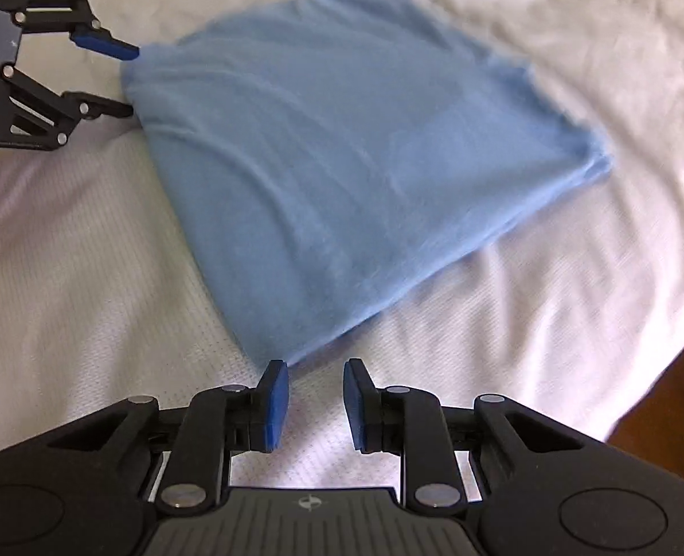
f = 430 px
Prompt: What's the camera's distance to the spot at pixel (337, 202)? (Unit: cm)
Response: About 21.8 centimetres.

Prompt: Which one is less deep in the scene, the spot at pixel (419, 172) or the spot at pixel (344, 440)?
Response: The spot at pixel (344, 440).

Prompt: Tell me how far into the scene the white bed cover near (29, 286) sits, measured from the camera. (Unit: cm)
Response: About 20.3 centimetres.

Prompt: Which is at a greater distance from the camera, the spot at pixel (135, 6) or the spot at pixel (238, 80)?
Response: The spot at pixel (135, 6).

